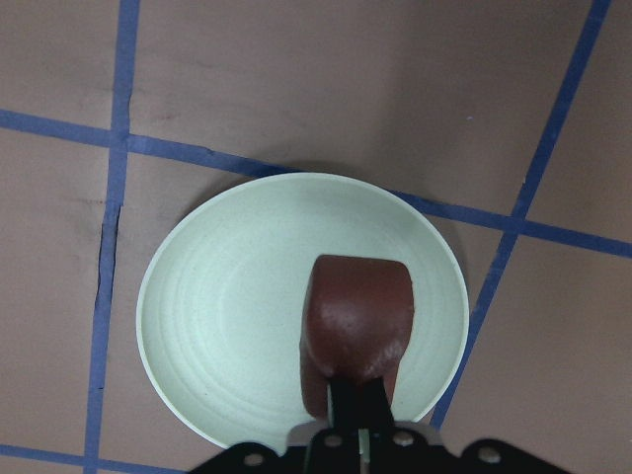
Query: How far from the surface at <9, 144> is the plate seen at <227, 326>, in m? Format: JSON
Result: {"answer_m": 0.164}
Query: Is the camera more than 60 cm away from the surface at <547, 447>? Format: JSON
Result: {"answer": false}
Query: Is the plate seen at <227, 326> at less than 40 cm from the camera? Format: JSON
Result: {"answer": true}
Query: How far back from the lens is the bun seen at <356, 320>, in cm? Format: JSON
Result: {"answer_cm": 14.0}
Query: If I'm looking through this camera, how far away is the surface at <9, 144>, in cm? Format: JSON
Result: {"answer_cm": 25.4}
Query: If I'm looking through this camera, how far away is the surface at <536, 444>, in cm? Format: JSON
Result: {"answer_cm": 35.0}
